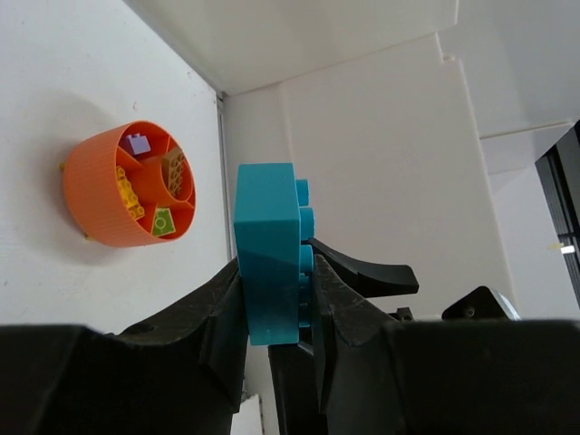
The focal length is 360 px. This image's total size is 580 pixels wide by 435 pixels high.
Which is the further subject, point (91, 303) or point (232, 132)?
point (232, 132)

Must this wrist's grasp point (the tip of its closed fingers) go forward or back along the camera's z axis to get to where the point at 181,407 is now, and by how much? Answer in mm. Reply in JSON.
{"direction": "back", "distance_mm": 87}

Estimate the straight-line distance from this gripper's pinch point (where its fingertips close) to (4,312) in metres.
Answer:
0.329

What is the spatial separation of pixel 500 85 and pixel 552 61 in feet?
0.452

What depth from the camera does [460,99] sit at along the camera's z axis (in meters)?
0.758

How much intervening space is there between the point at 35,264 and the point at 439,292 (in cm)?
65.9

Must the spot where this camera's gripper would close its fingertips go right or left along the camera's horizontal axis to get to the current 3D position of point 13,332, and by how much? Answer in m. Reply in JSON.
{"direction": "left", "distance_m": 0.021}

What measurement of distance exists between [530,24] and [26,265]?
113.8cm

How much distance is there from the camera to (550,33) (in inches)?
35.78

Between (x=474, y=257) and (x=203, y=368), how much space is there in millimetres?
731

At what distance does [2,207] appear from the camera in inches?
13.53

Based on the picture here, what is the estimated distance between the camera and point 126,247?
44.2cm

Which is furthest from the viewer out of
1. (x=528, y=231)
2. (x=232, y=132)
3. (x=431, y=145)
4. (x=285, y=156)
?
(x=528, y=231)

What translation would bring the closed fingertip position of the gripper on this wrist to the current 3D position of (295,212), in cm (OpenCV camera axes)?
(0.7, -1.9, -4.6)

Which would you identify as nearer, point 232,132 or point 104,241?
point 104,241

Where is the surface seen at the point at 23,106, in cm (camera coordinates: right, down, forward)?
(-29.2, -12.6, 38.0)

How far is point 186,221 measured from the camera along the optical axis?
481mm

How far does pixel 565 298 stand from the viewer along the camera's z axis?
1.749 meters

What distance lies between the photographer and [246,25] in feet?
2.307

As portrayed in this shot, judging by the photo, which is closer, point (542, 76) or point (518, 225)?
point (542, 76)

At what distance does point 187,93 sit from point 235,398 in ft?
2.344

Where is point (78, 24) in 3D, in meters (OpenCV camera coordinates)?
(-0.289, -0.268, 0.473)

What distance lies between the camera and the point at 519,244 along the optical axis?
1856mm

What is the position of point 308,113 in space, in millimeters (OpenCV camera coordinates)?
(39, -264, 858)

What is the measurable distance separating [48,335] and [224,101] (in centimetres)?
97.4

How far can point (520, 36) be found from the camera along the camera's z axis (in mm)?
909

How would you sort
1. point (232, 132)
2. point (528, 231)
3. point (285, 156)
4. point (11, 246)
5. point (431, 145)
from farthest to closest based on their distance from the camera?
point (528, 231), point (232, 132), point (285, 156), point (431, 145), point (11, 246)
